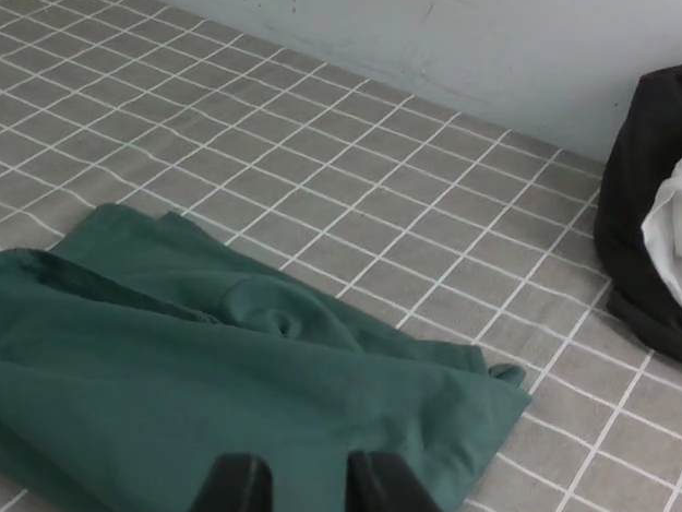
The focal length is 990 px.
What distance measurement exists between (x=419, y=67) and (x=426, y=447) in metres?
0.452

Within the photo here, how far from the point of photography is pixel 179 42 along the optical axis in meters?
0.980

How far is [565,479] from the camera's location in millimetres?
564

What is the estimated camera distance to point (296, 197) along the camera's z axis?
0.772 m

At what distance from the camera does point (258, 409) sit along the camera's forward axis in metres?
0.547

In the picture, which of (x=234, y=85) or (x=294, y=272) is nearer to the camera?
(x=294, y=272)

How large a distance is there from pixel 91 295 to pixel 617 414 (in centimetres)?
33.4

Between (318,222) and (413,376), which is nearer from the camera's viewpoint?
(413,376)

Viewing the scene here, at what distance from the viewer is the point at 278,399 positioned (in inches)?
21.89

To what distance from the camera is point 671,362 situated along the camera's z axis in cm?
65.0

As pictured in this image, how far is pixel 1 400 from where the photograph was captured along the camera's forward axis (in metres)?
0.527

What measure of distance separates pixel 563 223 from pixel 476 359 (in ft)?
0.697

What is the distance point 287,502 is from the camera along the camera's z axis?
1.614 ft

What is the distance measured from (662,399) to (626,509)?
0.096 metres

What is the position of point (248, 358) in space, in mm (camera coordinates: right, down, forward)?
(-53, 59, 565)

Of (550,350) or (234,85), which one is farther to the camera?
(234,85)

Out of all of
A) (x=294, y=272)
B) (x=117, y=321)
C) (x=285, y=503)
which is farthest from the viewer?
(x=294, y=272)

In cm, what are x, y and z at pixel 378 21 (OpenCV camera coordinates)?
(3.3, -21.3, 90.3)

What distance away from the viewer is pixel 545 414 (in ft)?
1.983

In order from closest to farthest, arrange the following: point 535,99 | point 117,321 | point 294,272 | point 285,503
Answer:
point 285,503 < point 117,321 < point 294,272 < point 535,99

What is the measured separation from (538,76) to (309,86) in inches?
8.14

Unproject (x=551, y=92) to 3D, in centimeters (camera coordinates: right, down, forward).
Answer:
(17.6, -13.7, 84.6)

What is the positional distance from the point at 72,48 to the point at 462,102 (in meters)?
0.380
